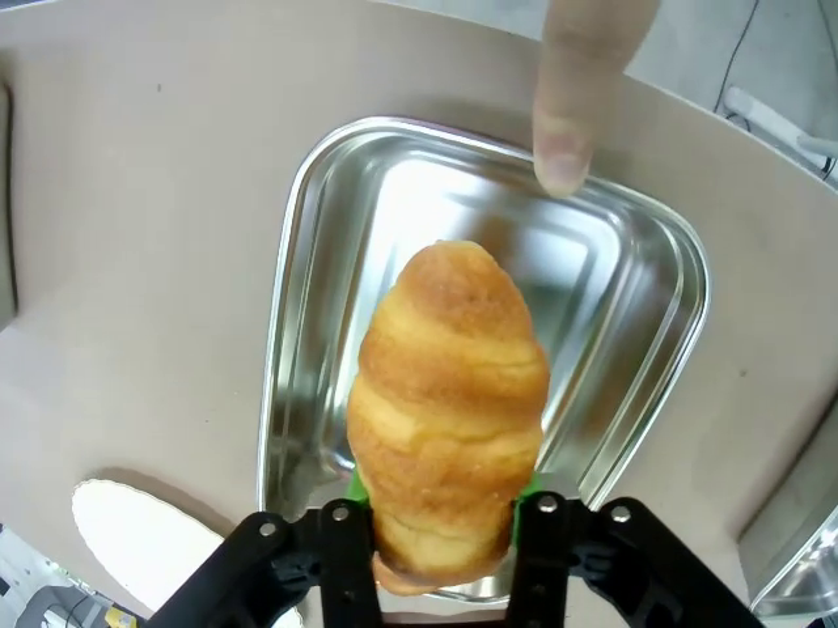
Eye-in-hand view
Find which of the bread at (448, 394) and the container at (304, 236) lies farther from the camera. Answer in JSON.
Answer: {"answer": "container"}
